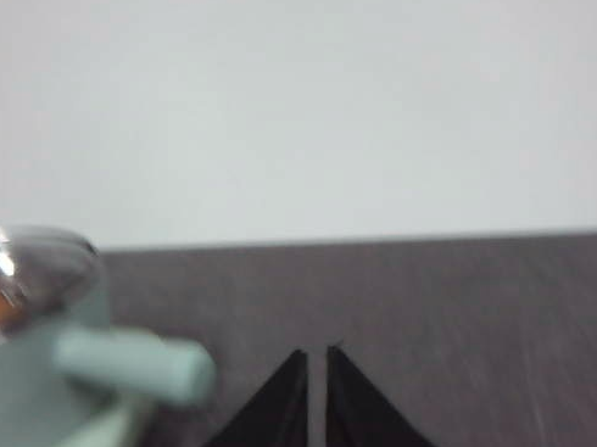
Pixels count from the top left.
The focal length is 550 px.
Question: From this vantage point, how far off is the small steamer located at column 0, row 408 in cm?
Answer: 28.6

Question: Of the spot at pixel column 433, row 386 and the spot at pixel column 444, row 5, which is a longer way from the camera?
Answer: spot at pixel column 444, row 5

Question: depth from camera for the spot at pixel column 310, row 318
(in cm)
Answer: 54.8

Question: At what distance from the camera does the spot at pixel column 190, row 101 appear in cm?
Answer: 69.4

